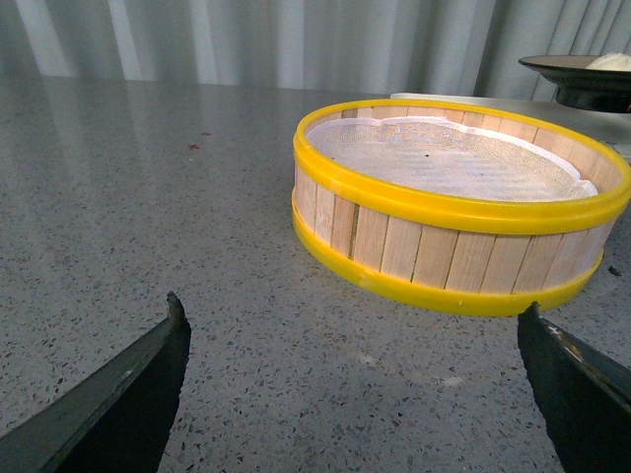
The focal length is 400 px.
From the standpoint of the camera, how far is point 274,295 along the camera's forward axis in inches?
8.81

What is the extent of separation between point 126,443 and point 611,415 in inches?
3.53

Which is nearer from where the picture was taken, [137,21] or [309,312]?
[309,312]

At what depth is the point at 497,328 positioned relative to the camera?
20.9cm

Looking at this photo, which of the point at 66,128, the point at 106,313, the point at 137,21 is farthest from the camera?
the point at 137,21

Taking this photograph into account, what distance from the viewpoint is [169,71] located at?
738 mm

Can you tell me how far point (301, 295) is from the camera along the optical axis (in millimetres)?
225

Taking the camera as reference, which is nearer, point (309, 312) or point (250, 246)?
point (309, 312)

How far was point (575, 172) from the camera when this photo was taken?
0.289 metres

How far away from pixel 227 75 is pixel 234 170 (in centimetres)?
42.4

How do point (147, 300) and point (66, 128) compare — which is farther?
point (66, 128)

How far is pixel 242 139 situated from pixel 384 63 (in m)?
0.367

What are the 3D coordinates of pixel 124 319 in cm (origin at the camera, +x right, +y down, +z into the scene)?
(-9.8, 4.0, 20.1)

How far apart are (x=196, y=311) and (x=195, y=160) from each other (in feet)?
0.761

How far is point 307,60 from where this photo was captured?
2.299 ft

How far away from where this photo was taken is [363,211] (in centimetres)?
20.9

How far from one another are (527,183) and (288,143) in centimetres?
25.7

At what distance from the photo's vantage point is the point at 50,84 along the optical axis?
0.692 m

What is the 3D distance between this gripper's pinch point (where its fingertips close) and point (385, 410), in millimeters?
80

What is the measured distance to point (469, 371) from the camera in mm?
182

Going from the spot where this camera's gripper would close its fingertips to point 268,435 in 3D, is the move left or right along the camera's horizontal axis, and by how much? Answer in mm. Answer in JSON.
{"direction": "left", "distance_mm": 27}

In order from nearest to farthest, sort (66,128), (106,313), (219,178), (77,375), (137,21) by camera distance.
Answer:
(77,375), (106,313), (219,178), (66,128), (137,21)

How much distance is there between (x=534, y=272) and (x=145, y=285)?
21.4cm

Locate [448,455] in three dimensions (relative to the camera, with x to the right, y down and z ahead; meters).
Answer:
(0.050, 0.080, 0.146)

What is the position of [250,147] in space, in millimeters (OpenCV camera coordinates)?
(-71, -106, 437)

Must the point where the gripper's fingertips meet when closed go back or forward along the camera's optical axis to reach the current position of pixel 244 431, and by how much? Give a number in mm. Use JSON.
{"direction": "forward", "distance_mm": 51}

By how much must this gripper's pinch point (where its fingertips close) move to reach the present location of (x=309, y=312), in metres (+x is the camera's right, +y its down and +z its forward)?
(-0.012, 0.017, 0.111)
